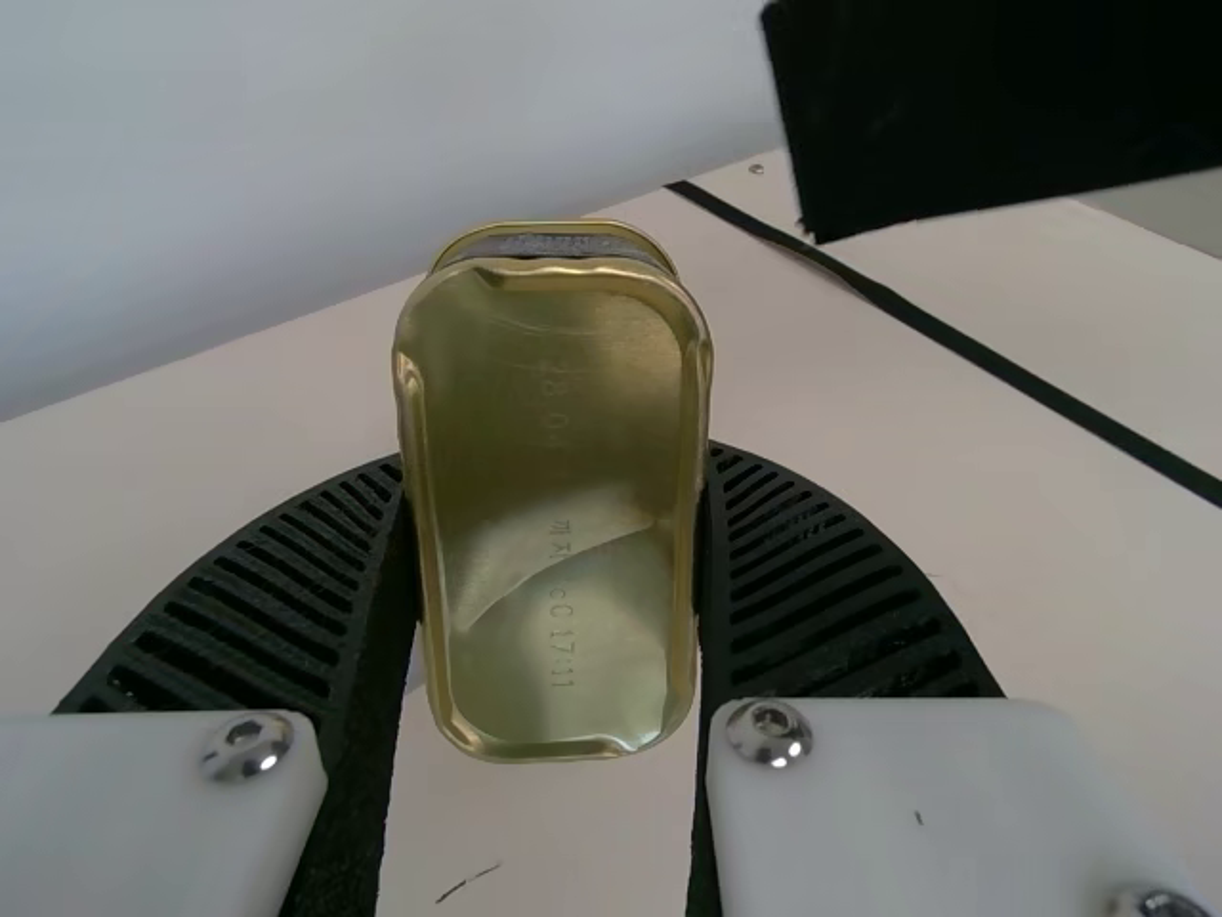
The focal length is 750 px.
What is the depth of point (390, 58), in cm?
44.4
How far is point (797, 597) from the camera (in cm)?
9.3
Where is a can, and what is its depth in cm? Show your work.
Pixel: (556, 516)
Opposite edges: (406, 494), (700, 487)
Size in pixels = sqrt((700 - 406)^2 + (494 - 487)^2) = 294 px
True size ≈ 4.5 cm
Distance from the camera = focal length * true size / size in pixels = 750 * 4.5 / 294 = 11.5 cm
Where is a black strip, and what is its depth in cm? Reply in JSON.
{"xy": [957, 344], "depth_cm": 48.2}
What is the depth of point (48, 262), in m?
0.384
